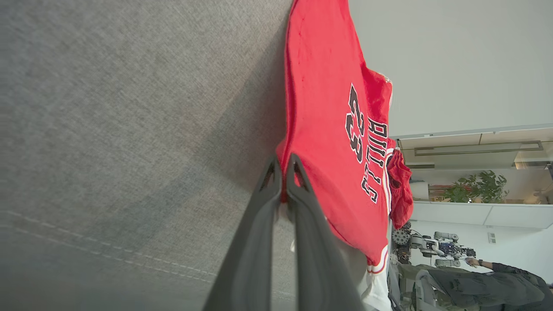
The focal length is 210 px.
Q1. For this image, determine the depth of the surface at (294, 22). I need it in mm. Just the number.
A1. 171

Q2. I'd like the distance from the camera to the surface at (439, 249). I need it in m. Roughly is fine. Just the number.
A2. 2.40

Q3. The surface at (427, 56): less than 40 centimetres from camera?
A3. No.

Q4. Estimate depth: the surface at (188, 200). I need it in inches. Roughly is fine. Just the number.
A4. 5

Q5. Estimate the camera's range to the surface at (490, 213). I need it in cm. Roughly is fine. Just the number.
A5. 248

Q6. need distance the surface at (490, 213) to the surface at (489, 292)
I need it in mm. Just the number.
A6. 1759

